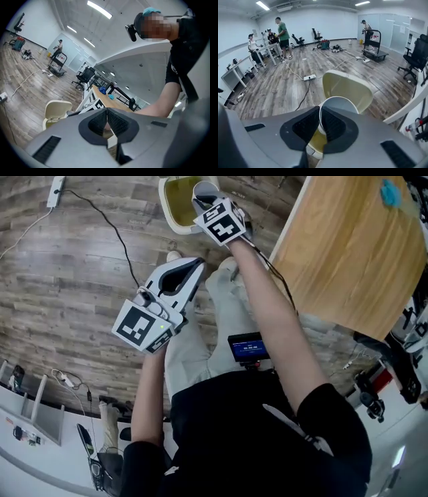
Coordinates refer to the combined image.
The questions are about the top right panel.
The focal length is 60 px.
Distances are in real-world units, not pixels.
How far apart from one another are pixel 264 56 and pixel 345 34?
21.673 ft

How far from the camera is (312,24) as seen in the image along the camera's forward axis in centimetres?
310.1

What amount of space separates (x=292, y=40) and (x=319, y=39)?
2.03m

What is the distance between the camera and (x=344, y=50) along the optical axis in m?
2.18

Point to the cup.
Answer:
(340, 106)

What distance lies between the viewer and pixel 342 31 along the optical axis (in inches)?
157.52

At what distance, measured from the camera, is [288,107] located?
2.511 feet

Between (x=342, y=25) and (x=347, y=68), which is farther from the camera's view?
(x=342, y=25)

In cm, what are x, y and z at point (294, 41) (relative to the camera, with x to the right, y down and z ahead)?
(-205.8, -301.1, 350.5)

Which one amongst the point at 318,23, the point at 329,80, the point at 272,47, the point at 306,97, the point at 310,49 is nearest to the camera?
the point at 329,80

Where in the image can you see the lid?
[347, 89]

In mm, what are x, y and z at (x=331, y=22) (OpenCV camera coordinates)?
(676, -4561, 3340)

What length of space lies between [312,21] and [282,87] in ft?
15.68

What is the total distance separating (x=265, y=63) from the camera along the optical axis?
7.325 feet

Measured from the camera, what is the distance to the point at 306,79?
3.661 feet

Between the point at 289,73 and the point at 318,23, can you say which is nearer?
the point at 289,73

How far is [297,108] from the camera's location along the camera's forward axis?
0.76 meters

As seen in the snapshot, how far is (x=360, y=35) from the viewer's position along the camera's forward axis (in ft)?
13.39

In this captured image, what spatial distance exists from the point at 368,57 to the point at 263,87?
9.897 feet
